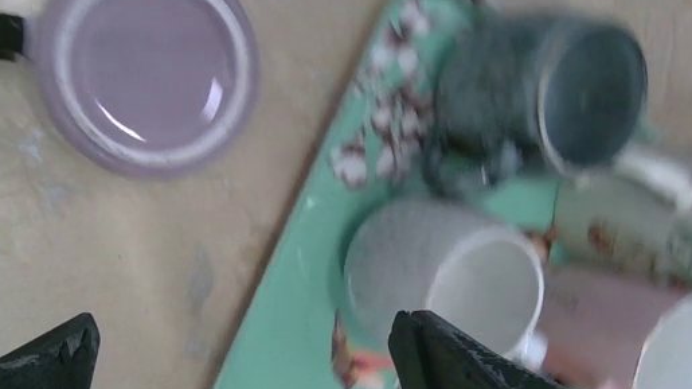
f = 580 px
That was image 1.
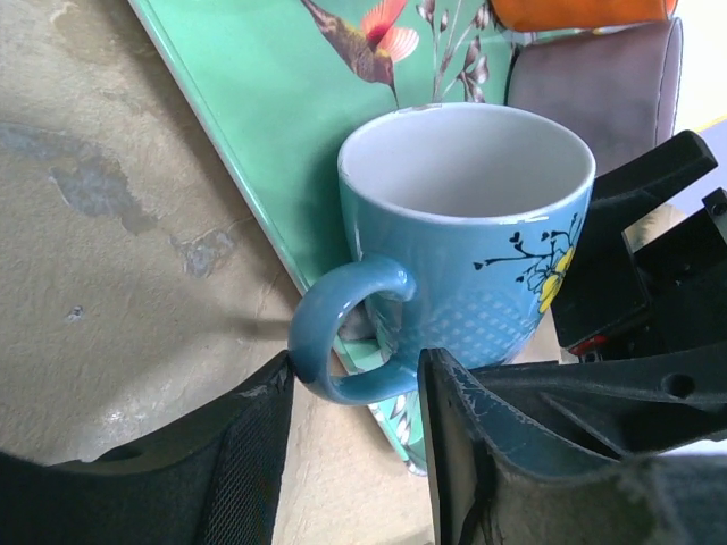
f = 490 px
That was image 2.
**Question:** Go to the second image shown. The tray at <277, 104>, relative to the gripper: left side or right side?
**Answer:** Should be left.

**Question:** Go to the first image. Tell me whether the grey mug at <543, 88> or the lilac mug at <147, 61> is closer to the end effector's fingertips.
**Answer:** The lilac mug is nearest.

